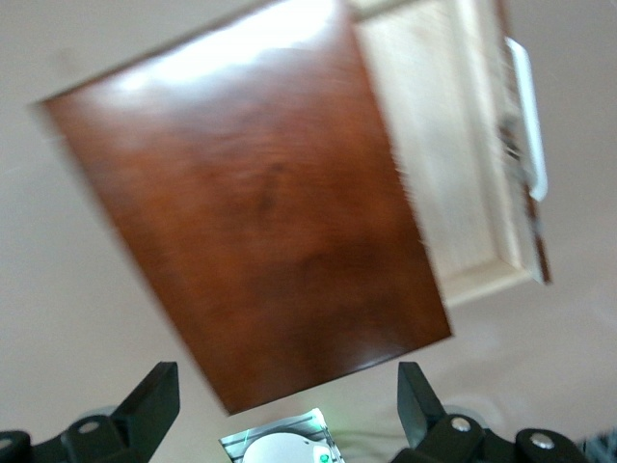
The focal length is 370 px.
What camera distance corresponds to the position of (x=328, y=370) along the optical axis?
38.7cm

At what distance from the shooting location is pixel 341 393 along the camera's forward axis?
0.659m

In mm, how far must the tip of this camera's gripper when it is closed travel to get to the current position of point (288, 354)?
223

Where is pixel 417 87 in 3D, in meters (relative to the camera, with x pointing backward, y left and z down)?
(-0.401, -0.115, -0.160)

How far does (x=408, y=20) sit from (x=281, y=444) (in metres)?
0.660

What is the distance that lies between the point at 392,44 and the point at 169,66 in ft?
0.745

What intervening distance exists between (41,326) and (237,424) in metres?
0.365

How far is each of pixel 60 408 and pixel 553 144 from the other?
0.898 m

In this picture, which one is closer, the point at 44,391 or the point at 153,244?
the point at 153,244

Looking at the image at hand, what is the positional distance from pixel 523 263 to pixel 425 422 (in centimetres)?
35.4

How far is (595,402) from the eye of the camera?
2.251 feet

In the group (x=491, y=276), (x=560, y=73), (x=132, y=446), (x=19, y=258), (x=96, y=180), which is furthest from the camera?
(x=19, y=258)

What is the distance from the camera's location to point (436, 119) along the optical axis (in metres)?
0.412

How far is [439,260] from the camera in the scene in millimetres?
454

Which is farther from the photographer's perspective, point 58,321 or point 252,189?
point 58,321

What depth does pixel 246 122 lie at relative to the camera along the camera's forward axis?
0.995 ft

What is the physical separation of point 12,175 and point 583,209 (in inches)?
32.72

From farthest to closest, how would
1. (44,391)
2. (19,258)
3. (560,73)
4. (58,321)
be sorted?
(44,391) → (58,321) → (19,258) → (560,73)

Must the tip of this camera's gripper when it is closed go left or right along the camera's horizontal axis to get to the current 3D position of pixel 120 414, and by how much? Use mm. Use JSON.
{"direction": "left", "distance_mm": 49}

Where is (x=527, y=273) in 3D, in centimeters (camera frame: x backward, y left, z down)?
(-40.5, -23.6, 4.1)

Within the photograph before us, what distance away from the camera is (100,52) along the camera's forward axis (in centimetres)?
46.8

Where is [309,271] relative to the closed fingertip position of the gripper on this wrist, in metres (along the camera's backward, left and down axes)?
(-0.185, -0.009, -0.029)

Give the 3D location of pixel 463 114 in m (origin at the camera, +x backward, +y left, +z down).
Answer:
(-0.408, -0.167, -0.133)

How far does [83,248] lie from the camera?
0.550m

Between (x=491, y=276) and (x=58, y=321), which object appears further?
(x=58, y=321)

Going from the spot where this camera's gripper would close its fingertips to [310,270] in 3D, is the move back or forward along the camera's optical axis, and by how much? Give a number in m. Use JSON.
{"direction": "forward", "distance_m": 0.185}

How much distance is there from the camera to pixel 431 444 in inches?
3.89
